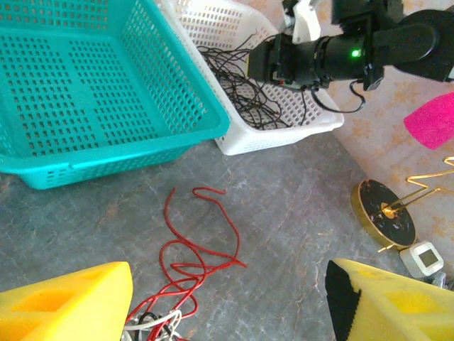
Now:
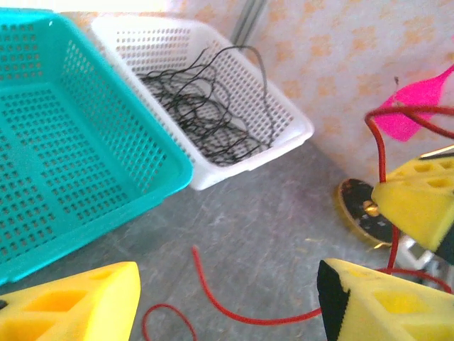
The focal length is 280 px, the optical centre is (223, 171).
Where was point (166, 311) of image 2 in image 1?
[182, 247]
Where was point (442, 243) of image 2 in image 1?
moved
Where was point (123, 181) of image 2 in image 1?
[161, 131]
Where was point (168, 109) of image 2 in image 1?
hidden
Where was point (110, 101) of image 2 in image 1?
[163, 57]
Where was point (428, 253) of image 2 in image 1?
[440, 264]
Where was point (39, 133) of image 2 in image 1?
[96, 76]
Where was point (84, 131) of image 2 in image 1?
[134, 82]
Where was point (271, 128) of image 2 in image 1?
[303, 115]
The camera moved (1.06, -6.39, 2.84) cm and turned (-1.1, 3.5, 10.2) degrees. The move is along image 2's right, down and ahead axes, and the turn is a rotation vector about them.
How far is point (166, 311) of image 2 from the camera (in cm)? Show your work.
In image 1: (182, 247)
Lens distortion: small
Without the rotation = (182, 247) rotated by (1.1, -3.5, -10.2) degrees = (178, 250)
Shift in y = 250 - 311 = -61 px
Pixels from centre = 250 - 171 = 79 px
Depth = (focal length · move down - pixels from centre · move ahead) / shift = (280 · (-6.39) - 79 · 2.84) / (-61) = (-1789.2 - 224.36) / (-61) = -2013.56 / (-61) = 33.0 cm
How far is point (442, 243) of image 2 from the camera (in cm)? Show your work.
In image 1: it moved, so can't triangulate
Estimated depth ≈ 14.1 cm
